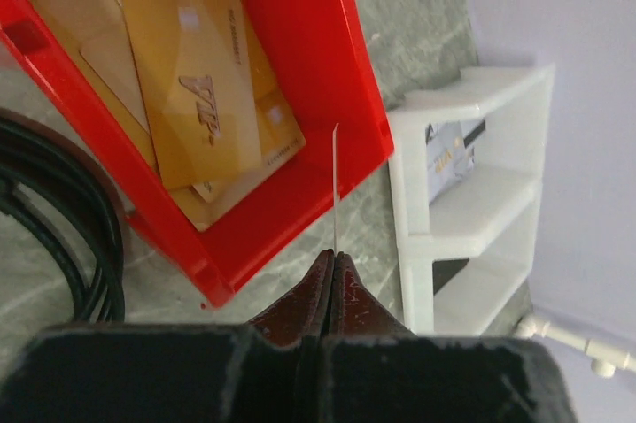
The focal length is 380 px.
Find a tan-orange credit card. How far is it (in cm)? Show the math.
Position in the image: (189, 39)
Edge pixels: (143, 95), (250, 76)
Apparent size = sqrt((250 - 143)^2 + (95 - 76)^2) = 109 px
Physical size ≈ 5.3 cm
Depth = focal length * physical size / apparent size = 380 * 5.3 / 109 = 18.5 cm
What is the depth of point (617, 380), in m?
0.803
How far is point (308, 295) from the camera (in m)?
0.097
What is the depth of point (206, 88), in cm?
18.5
